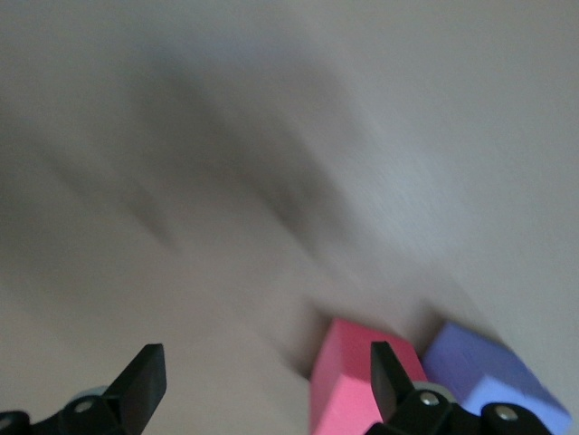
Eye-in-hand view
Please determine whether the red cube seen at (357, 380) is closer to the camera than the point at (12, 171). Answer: Yes
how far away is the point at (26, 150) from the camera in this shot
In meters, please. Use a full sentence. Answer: From the lens, the point at (26, 150) is about 0.232 meters away.
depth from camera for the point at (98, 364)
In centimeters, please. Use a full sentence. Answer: The range from the camera to the point at (98, 364) is 27.4 centimeters.
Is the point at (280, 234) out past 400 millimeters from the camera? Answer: No
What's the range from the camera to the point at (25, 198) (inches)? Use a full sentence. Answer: Measured from the camera, the point at (25, 198) is 9.5 inches away.
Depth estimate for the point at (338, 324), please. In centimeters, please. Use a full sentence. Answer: The point at (338, 324) has a depth from the camera of 24.6 centimeters.
